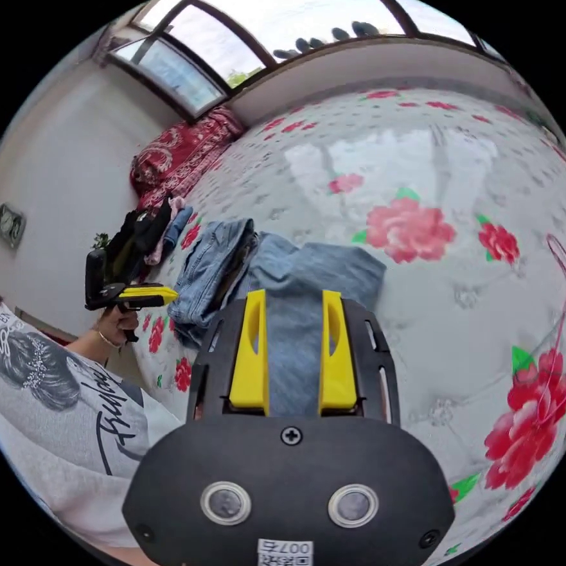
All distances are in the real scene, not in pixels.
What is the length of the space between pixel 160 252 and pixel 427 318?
0.88 m

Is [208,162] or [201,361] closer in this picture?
[201,361]

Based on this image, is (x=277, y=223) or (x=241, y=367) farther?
(x=277, y=223)

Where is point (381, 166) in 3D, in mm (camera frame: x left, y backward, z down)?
(-199, -294, -242)

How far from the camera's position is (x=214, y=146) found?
1169 mm

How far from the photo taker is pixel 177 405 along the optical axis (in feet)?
0.99

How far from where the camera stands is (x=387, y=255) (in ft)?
0.71

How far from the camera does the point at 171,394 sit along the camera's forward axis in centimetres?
32.4

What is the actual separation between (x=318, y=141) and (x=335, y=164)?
215 mm

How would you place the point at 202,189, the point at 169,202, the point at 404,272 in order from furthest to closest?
the point at 202,189 → the point at 169,202 → the point at 404,272

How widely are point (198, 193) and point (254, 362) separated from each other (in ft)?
3.73

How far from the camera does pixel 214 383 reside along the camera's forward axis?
0.06 metres

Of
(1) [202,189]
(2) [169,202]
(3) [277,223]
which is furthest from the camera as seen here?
(1) [202,189]

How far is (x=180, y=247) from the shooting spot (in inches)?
26.07

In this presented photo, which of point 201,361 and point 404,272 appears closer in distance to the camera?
point 201,361

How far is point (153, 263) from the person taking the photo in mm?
732

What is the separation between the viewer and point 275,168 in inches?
20.43

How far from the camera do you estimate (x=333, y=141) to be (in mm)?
437

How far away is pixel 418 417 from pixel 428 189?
0.33 m

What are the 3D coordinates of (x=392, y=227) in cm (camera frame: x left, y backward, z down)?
(-15.9, -22.9, -8.4)

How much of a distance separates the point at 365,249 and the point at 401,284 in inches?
2.85

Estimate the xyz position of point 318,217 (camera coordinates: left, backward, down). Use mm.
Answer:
(-63, -314, -119)

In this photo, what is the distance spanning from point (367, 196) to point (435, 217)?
0.403ft
